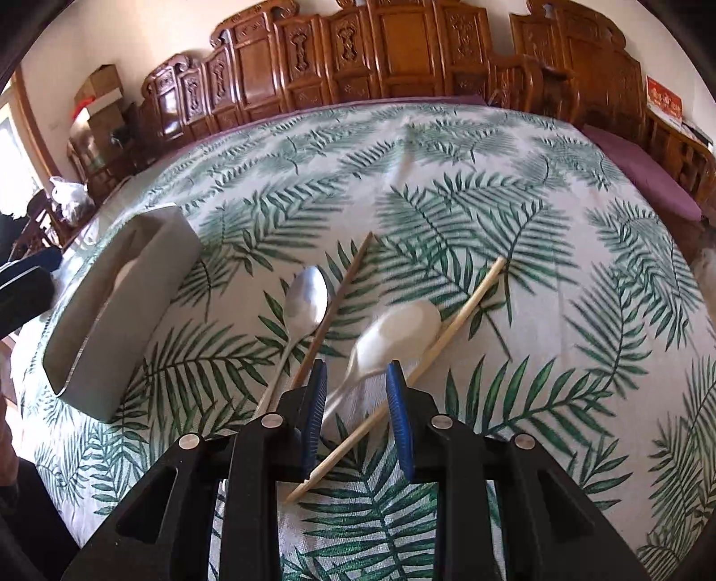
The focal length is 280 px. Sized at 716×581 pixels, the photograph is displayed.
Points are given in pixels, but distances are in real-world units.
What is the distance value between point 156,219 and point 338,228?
20.3 cm

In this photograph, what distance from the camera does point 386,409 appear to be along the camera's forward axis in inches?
4.97

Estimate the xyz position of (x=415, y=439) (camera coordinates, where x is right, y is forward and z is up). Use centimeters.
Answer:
(1.7, 7.0, -3.9)

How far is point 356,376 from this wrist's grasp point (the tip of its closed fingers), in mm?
11

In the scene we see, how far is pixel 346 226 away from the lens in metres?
0.217

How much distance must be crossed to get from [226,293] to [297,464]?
6.49 inches

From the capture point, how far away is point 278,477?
0.203 ft

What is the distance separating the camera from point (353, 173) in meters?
0.273

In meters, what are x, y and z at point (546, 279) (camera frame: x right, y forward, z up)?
(0.129, 0.154, 0.015)

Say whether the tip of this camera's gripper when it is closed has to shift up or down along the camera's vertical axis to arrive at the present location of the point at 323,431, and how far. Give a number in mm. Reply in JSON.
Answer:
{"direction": "down", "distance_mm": 28}

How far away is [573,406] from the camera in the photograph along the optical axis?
104mm

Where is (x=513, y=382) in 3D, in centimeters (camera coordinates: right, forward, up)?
(8.1, 12.1, -4.2)

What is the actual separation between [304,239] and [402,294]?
0.097 m

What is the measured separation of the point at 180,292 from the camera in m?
0.210

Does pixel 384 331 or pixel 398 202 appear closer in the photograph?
pixel 384 331

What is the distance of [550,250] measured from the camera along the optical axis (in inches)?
6.60

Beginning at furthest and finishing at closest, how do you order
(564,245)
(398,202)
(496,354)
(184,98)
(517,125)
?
(184,98)
(517,125)
(398,202)
(564,245)
(496,354)

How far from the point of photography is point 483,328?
0.144 m

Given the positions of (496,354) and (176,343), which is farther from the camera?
(176,343)

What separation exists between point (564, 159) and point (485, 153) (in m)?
0.124

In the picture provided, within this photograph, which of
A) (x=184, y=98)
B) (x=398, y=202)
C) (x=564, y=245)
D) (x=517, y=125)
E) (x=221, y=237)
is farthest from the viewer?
(x=184, y=98)

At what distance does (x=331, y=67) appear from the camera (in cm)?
84.8

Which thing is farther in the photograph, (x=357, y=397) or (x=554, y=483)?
(x=357, y=397)

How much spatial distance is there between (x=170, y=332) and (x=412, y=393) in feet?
0.626

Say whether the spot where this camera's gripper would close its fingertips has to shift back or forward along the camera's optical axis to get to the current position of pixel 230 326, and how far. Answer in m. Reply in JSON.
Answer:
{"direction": "forward", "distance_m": 0.046}

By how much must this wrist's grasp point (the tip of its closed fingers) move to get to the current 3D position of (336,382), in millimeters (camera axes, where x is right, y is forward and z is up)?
(-11, 11, -6)

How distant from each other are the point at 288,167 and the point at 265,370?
0.890 feet
